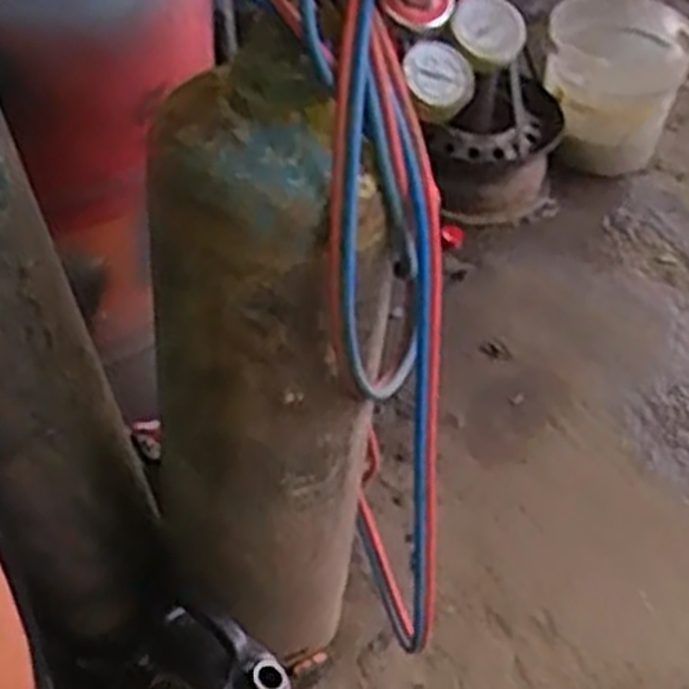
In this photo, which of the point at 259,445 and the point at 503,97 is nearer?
the point at 259,445

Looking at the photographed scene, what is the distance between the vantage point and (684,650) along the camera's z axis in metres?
1.591

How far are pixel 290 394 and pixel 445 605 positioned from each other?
0.650 m

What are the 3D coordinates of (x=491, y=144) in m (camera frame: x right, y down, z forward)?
(0.303, -0.413, 2.218)

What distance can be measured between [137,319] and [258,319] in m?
0.413

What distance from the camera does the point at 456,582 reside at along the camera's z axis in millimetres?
1649

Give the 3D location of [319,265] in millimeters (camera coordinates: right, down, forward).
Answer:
(-23, -73, 980)

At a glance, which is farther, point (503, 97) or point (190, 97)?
point (503, 97)

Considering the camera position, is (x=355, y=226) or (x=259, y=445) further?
(x=259, y=445)

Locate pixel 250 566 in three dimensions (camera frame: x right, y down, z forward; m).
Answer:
(-0.119, 0.279, 1.332)

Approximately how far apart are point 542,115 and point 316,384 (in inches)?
53.65

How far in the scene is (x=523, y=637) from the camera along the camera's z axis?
1.619 meters

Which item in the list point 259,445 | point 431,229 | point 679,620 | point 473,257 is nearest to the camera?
point 431,229

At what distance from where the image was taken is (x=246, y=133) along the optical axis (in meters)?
0.961

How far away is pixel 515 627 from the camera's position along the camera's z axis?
5.357ft

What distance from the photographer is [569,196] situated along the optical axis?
8.039ft

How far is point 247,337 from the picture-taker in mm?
1061

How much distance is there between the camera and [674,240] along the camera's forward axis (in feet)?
7.456

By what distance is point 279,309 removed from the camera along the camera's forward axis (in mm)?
1026

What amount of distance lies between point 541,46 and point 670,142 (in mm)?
563

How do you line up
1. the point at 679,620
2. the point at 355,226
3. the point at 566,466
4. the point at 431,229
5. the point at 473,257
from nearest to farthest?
the point at 355,226 < the point at 431,229 < the point at 679,620 < the point at 566,466 < the point at 473,257

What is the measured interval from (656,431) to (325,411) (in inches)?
39.10

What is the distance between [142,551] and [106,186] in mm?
451
